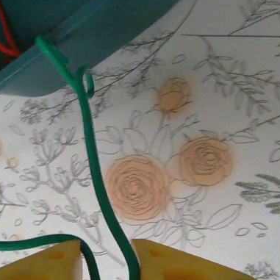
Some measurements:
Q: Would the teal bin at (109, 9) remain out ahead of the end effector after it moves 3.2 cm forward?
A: yes
